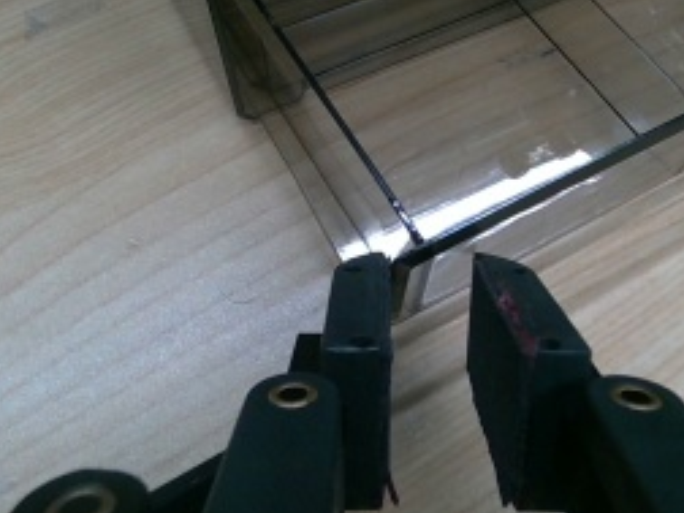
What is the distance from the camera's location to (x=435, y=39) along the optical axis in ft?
0.70

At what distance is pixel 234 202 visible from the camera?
0.18 metres

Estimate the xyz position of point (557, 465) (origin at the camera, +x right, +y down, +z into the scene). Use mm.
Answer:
(28, 28, 75)

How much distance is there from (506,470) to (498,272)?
0.102ft

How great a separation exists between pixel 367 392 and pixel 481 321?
27 millimetres

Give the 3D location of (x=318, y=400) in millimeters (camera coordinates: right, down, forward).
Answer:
(-3, 17, 69)

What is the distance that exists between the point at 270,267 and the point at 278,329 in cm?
1.9

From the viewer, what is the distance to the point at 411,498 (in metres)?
0.14

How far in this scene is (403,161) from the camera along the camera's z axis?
0.637 ft

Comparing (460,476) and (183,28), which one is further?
(183,28)

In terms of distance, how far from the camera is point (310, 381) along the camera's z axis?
73mm

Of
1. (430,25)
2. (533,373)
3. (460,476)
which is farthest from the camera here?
(430,25)

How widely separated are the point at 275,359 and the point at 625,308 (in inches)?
4.39

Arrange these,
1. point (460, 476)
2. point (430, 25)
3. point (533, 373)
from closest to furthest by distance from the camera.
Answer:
1. point (533, 373)
2. point (460, 476)
3. point (430, 25)

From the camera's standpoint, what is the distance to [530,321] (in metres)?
0.08

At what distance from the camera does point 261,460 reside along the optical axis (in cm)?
6.0

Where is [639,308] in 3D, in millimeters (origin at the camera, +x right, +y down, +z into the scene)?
(95, 17, 183)

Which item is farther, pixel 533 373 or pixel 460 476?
pixel 460 476

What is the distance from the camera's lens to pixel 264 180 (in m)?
0.18

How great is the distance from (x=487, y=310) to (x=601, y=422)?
29 mm

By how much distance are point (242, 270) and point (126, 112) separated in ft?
0.24

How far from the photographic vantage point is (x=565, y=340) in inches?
2.95
